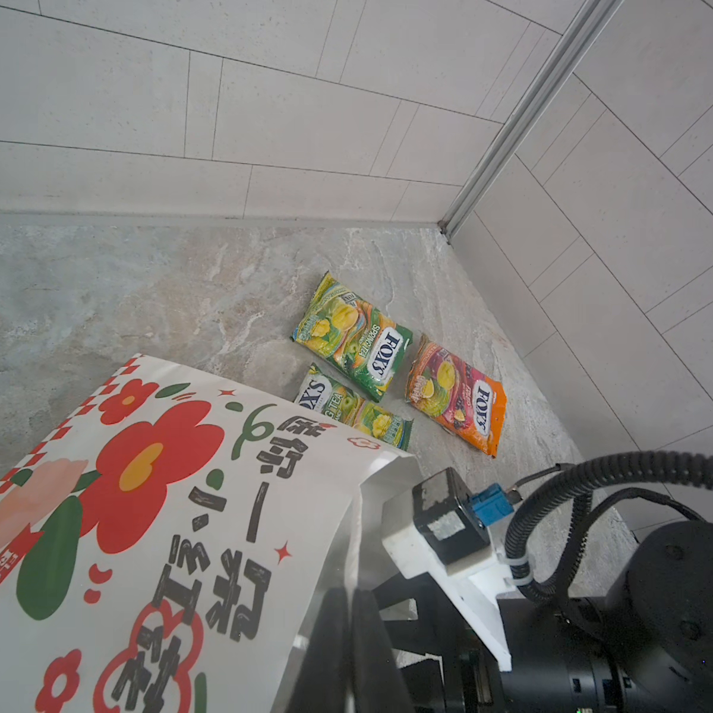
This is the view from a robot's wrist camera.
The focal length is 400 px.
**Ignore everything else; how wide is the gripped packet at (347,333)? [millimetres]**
Best guess: 153 mm.

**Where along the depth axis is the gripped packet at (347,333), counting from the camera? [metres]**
Somewhere near 0.568 m.

